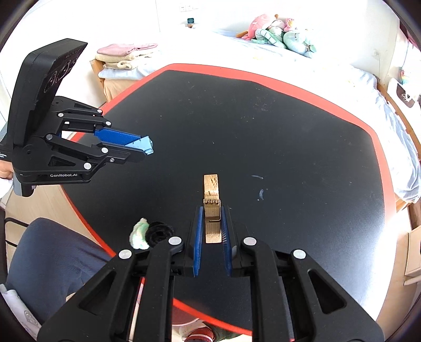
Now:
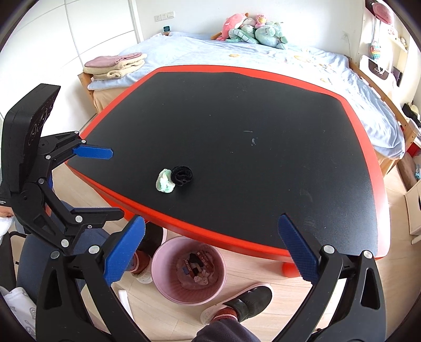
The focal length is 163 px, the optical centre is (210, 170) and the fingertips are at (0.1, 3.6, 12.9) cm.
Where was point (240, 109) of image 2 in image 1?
[252, 137]
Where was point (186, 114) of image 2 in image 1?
[184, 135]
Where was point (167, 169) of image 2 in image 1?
[145, 220]
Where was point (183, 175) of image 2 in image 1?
[160, 236]
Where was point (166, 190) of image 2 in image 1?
[140, 247]
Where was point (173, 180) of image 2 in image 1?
[147, 241]
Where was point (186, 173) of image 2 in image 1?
[165, 234]
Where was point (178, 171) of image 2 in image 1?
[155, 231]
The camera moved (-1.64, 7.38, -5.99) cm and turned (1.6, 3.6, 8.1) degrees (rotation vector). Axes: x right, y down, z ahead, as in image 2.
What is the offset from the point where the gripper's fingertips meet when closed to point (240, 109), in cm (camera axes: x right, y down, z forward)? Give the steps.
Same point in image 1: (252, 137)
Lens distortion: too large to triangulate
Estimated depth ≈ 31.3 cm
Right of the camera ≈ 6.1 cm
Down from the camera ≈ -12.6 cm
Offset = (right, down, depth) − fingertips = (6.1, -12.6, 31.3) − (0.1, 3.6, 12.9) = (6.0, -16.2, 18.4) cm
Between the fingers? no
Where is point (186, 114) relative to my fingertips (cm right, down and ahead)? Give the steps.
Same point in image 1: (184, 135)
Lens distortion: too large to triangulate
Estimated depth ≈ 31.3 cm
Right of the camera ≈ -4.8 cm
Down from the camera ≈ -11.3 cm
Offset = (right, down, depth) − fingertips = (-4.8, -11.3, 31.3) − (0.1, 3.6, 12.9) = (-4.9, -14.9, 18.4) cm
Between the fingers? no
